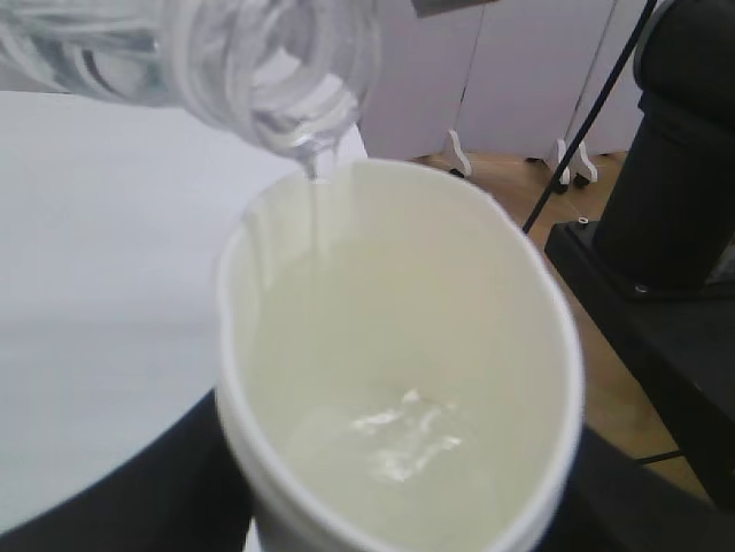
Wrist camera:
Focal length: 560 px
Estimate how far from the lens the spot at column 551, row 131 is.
2127 mm
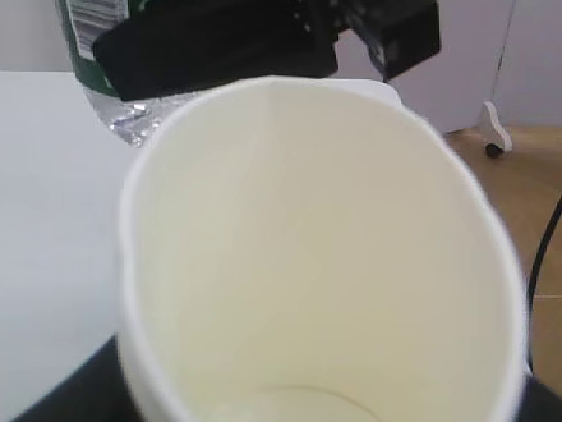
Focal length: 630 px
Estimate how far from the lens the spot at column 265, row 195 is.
122 mm
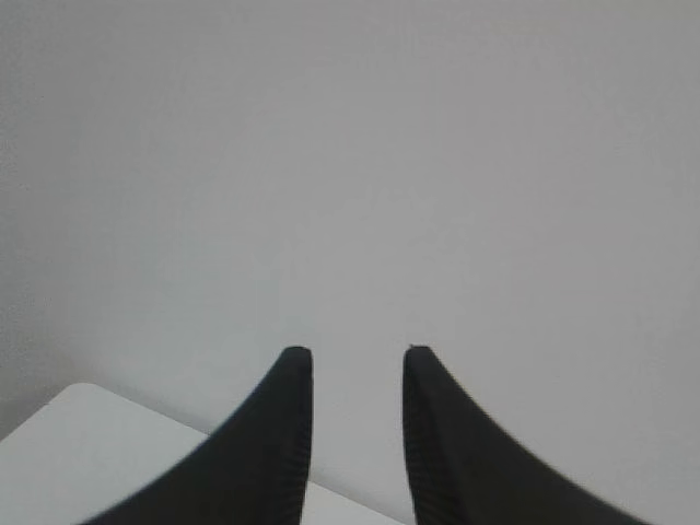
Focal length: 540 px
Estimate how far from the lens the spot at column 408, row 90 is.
520 mm
